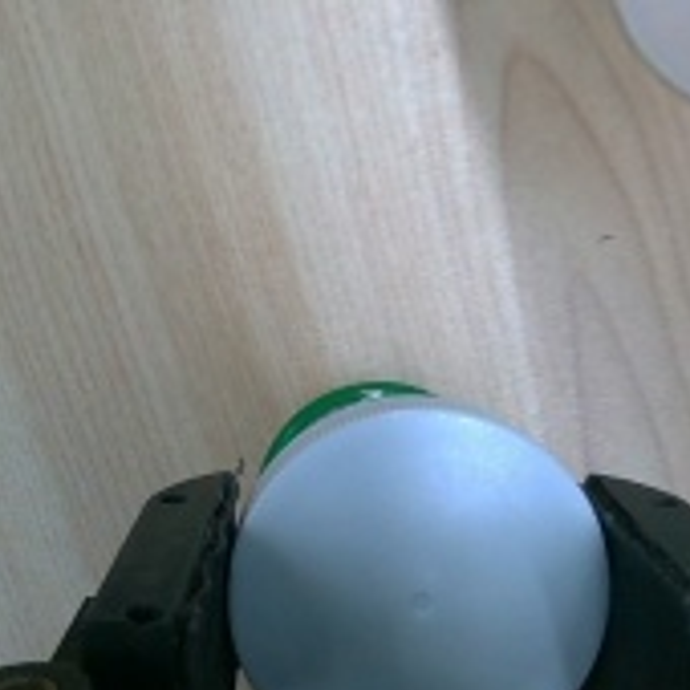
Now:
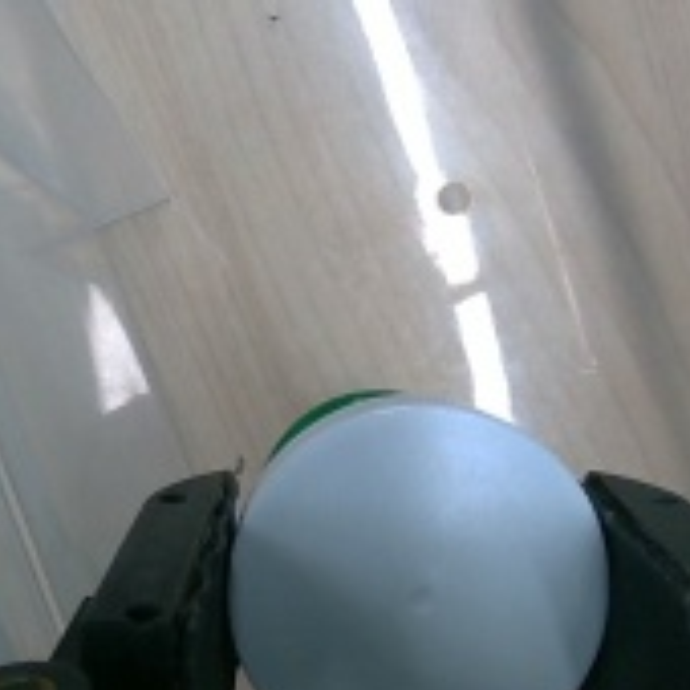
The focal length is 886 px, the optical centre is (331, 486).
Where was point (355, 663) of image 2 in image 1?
moved
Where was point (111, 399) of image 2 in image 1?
out of view
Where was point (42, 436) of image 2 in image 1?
out of view
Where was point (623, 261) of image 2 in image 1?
out of view
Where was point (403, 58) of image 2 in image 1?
out of view
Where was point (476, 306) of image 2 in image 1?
out of view
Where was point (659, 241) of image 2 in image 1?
out of view
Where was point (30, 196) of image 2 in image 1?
out of view
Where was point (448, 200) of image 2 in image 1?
out of view
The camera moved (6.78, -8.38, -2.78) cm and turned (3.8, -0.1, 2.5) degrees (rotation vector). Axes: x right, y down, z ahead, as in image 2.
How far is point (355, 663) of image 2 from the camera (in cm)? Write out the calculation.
In image 1: it moved, so can't triangulate
Depth by eye ~ 8.4 cm
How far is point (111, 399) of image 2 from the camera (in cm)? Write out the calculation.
In image 1: out of view, so can't triangulate
Depth by eye ~ 17.5 cm
